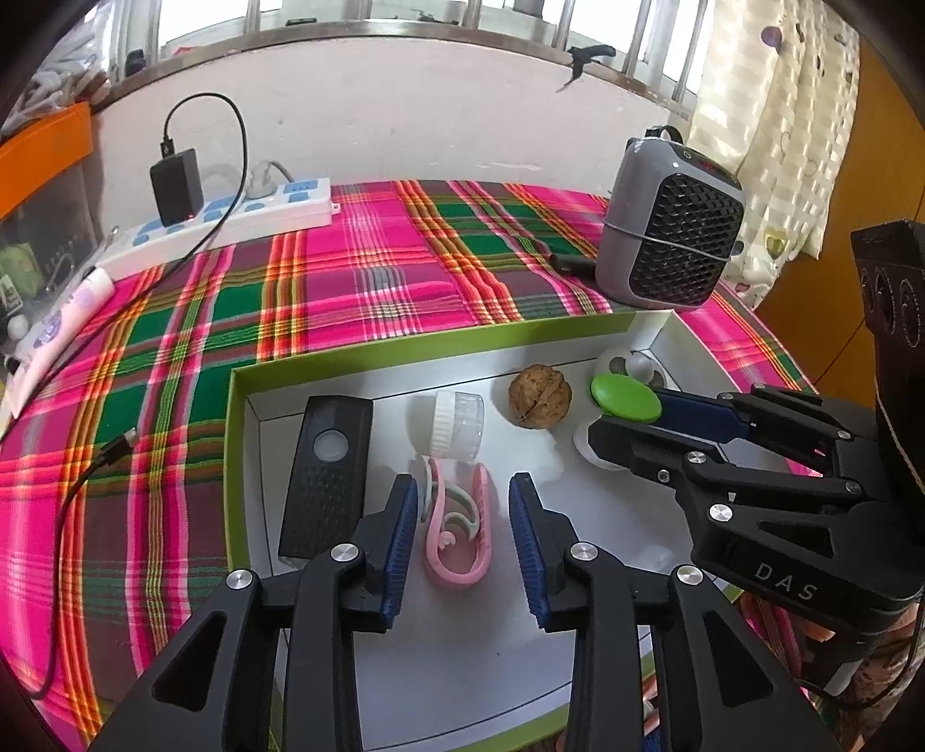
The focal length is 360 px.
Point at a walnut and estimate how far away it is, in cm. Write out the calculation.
Location: (537, 393)
Opposite edges: (539, 364), (539, 428)
Span in pixels = 428 - 364 = 64 px
Real span ≈ 2.8 cm
Distance = focal length × real span / span in pixels = 360 × 2.8 / 64 = 15.7 cm
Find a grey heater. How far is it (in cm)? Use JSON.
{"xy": [676, 210], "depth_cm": 18.0}
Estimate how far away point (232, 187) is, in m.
0.34
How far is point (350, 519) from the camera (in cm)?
10.4
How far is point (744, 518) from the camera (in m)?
0.07
